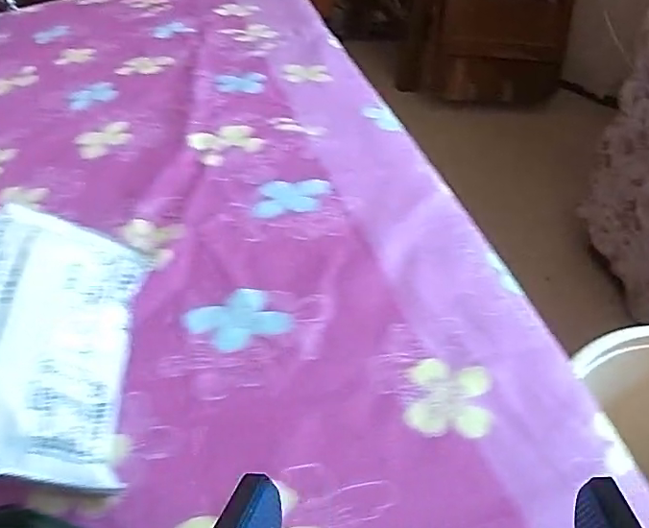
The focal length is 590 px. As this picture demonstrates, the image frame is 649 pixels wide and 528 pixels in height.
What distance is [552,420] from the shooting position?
0.730 feet

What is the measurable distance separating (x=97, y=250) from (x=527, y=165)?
114.3 centimetres

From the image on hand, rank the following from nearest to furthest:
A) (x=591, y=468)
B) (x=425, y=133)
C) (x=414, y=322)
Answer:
(x=591, y=468), (x=414, y=322), (x=425, y=133)

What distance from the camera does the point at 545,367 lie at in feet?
0.803

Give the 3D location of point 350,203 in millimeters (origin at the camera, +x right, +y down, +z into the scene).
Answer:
(14, -33, 322)

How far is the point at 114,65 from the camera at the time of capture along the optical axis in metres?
0.454

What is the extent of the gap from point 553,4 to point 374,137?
1.193 meters

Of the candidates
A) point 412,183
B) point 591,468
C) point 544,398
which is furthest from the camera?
point 412,183

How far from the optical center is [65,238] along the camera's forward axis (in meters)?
0.243

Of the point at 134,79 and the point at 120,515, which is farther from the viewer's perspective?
the point at 134,79

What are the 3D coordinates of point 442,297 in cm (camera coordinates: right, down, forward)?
(5.5, 1.5, 27.3)

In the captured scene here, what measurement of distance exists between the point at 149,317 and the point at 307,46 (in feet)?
1.070

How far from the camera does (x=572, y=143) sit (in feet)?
4.404

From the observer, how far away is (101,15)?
0.558 meters

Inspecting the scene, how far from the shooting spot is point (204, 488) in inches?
7.66

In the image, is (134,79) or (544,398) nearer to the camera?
(544,398)

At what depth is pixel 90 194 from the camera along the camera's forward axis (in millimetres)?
319

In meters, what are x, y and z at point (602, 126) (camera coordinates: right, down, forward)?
(0.726, -0.392, 1.439)

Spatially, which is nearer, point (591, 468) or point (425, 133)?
point (591, 468)

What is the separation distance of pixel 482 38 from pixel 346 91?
1.019 meters

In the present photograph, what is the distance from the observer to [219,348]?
24.2cm

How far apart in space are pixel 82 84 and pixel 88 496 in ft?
1.139

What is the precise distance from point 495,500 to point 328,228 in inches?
6.38
